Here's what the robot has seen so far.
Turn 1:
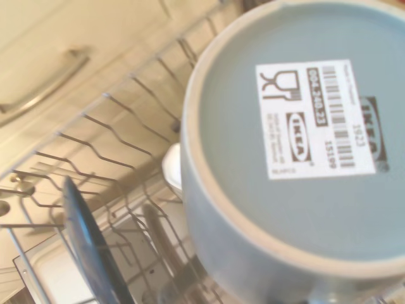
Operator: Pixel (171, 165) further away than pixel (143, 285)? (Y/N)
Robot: N
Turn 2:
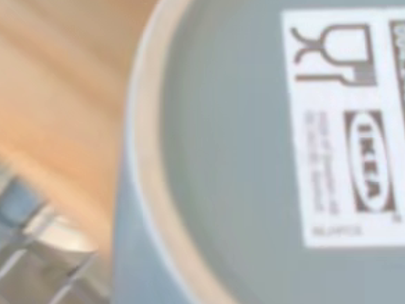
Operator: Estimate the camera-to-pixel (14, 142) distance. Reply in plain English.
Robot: About 8.7 in from the camera.
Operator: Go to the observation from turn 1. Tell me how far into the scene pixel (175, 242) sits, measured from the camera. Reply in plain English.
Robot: Somewhere near 30.4 in.
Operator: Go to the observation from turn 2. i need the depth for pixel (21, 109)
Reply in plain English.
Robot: Depth: 8.8 in.
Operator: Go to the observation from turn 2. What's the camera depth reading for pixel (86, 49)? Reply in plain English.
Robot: Around 8.9 in.
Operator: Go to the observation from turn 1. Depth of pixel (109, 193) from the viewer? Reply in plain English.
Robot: It's 29.8 in away.
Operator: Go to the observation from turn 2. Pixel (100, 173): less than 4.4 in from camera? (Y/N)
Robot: N
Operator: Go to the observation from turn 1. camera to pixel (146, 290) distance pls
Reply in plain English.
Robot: Approximately 28.3 in.
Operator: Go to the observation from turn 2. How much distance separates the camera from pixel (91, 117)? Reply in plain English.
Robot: The depth is 8.7 in.
